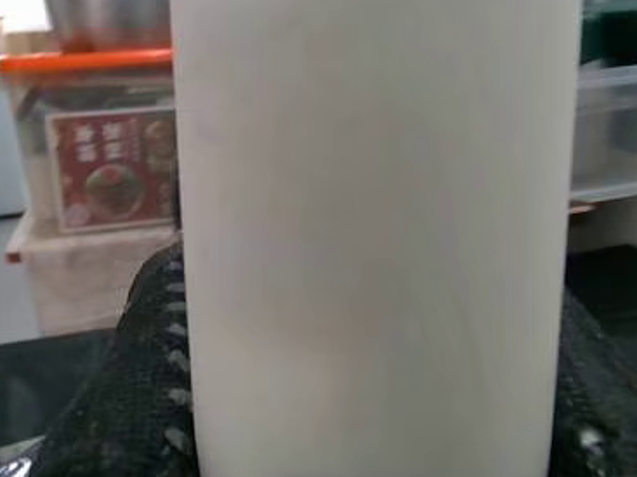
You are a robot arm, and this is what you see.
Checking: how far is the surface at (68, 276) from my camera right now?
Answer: 111.2 cm
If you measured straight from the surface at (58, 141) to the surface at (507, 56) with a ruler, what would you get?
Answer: 112.4 cm
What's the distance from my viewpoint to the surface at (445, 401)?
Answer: 5.5 cm
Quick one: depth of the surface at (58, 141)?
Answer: 108.9 cm
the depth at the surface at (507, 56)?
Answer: 6.1 cm
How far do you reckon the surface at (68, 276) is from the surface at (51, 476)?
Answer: 112.3 cm
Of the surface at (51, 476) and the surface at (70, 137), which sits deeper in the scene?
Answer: the surface at (70, 137)
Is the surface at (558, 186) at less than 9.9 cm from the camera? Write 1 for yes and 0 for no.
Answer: 1
